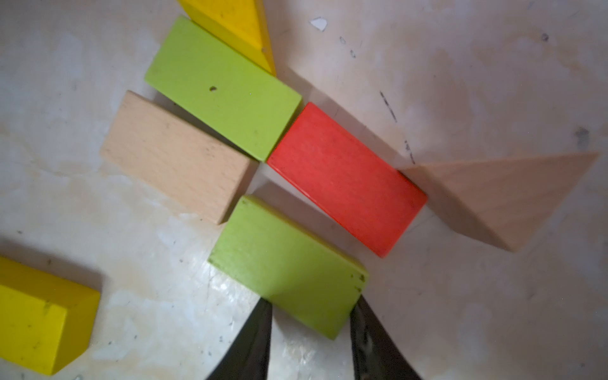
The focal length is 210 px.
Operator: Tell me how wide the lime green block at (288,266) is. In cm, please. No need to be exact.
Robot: 3 cm.
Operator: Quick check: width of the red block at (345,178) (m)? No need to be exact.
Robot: 0.03 m.
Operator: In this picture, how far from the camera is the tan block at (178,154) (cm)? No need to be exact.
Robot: 9 cm.
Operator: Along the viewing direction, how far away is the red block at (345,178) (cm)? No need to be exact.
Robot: 9 cm.
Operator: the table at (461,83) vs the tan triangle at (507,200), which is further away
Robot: The table.
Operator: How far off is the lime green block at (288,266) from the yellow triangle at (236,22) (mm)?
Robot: 86 mm.
